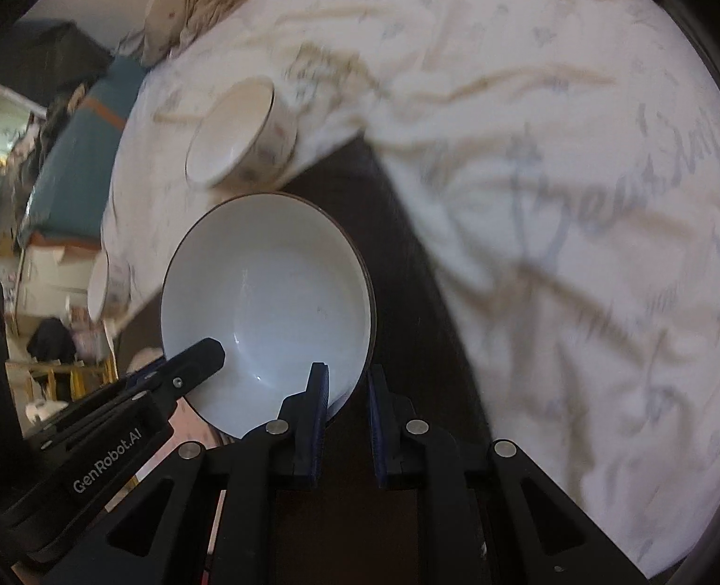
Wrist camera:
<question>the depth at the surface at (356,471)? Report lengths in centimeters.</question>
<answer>16.5</answer>
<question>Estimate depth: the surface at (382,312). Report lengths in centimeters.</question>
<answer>17.4</answer>
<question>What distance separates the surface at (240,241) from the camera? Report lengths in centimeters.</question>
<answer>14.2</answer>
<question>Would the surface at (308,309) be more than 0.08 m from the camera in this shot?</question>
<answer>Yes.</answer>
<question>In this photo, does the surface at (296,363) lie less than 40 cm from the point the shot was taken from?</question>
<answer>Yes.</answer>
